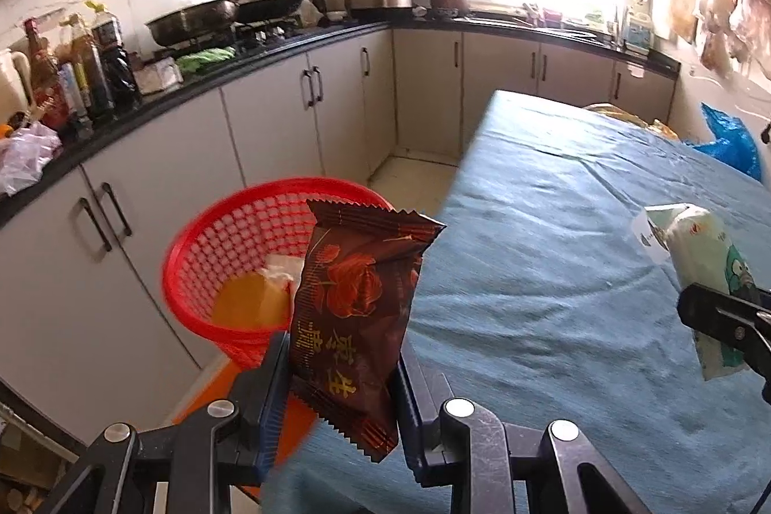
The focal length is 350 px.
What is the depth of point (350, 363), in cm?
9.4
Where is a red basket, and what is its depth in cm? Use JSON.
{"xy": [229, 242], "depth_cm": 36.7}
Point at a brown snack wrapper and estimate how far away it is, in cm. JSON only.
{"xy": [363, 262], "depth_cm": 9.4}
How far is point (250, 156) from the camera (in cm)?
93.2
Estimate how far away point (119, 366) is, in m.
0.672
